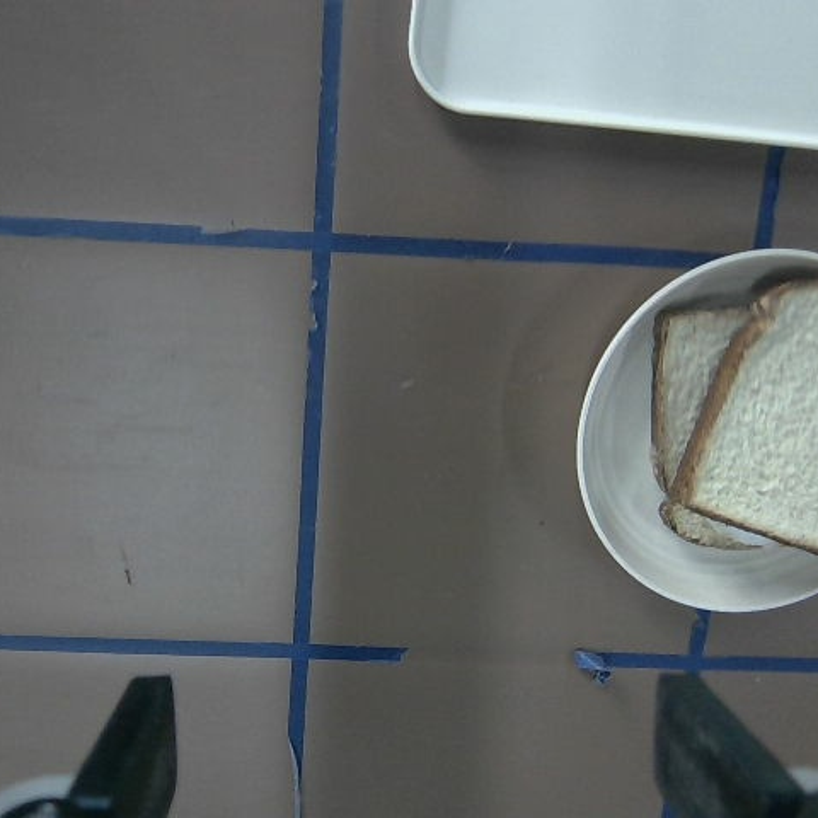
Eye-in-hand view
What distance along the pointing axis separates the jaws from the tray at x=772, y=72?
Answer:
27.2 centimeters
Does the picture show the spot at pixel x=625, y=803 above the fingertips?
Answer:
no
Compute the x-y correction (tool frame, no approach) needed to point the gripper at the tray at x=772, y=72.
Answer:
right: 21.0 centimeters, up: 20.7 centimeters
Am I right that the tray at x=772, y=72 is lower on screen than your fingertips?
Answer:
no
